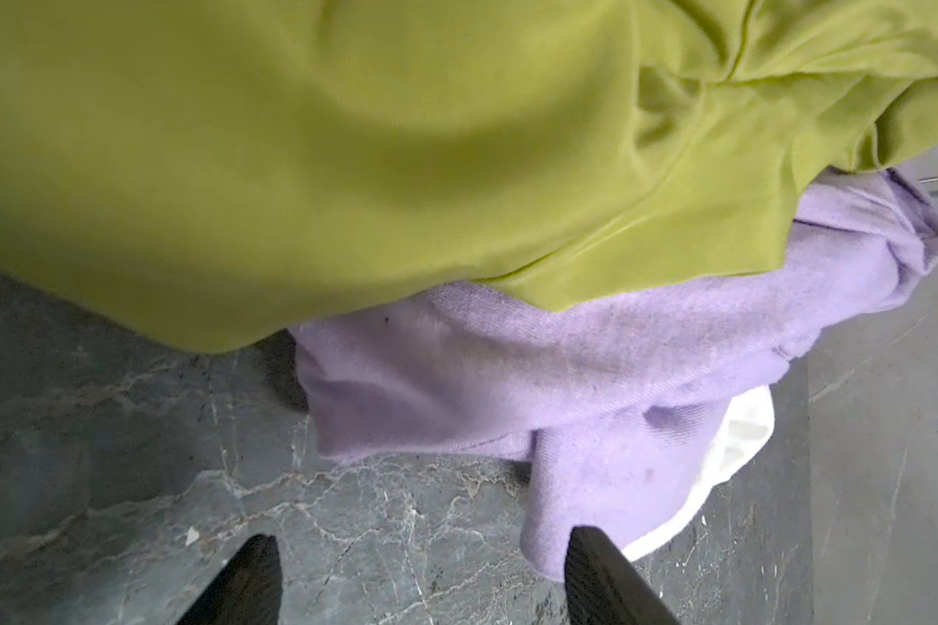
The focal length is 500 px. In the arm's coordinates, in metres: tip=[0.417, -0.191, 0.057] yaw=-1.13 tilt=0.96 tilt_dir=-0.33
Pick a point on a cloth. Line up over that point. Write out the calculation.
Cloth: at (599, 389)
Going straight down, the gripper lands at: (423, 574)
Offset right in the picture ≈ 0.044 m
Offset up in the picture ≈ 0.031 m
Picture right, in the arm's axes = (cos(yaw), sin(yaw)) = (cos(-1.13), sin(-1.13)) = (0.427, -0.904)
Picture up, in the arm's axes = (-sin(yaw), cos(yaw)) = (0.904, 0.427)
Move = offset right × picture right + offset up × picture up = 0.044 × (0.427, -0.904) + 0.031 × (0.904, 0.427) = (0.047, -0.027) m
Target = tip + move = (0.417, -0.191) + (0.047, -0.027) = (0.464, -0.218) m
Length of the move = √(0.047² + (-0.027)²) = 0.054 m
Lined up already (within 0.02 m)? 0.054 ≥ 0.02, so no
